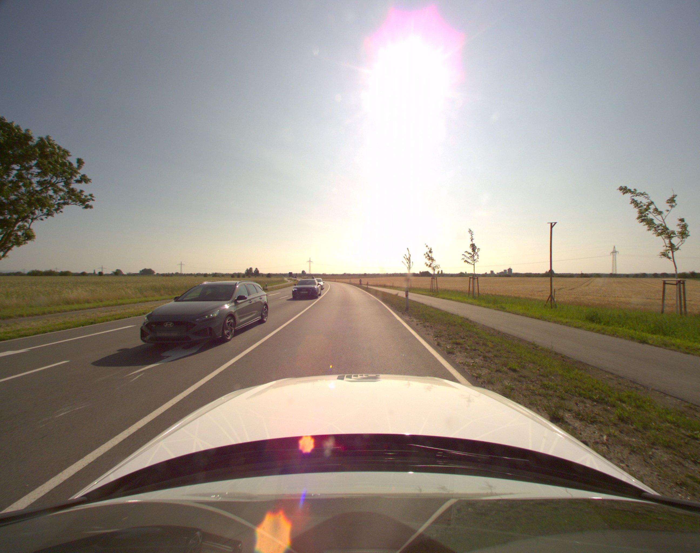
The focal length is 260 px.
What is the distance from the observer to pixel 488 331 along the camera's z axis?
7.65 m

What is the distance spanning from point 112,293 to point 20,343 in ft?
56.1

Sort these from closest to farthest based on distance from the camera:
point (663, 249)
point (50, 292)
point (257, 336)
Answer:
point (257, 336) → point (663, 249) → point (50, 292)

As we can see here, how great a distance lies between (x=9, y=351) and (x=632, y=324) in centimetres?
1711

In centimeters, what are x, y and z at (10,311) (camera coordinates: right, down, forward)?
(-1750, 185, 1331)

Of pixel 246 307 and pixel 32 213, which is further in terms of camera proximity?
pixel 32 213

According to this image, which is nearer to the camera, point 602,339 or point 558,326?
point 602,339

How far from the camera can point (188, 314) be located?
593 cm

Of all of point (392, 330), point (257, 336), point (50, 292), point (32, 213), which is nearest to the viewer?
point (257, 336)

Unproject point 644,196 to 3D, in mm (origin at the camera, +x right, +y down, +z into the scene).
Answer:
(13551, -3645, 12258)

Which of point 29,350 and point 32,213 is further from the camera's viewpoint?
point 32,213

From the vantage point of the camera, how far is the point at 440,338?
637 cm

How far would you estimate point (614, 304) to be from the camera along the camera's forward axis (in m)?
16.8

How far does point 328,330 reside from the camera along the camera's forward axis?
754 centimetres

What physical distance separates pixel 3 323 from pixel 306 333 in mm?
14782

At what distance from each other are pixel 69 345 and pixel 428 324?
31.1 feet

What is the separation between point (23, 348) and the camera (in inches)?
242

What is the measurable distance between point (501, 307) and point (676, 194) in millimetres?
8490

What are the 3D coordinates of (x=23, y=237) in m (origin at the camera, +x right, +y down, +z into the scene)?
(-18.33, -2.06, 14.48)

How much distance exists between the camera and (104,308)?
16.4 meters

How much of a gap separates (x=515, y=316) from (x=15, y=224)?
2457 cm

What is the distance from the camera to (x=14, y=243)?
14.0 meters

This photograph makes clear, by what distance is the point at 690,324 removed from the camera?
7.86m
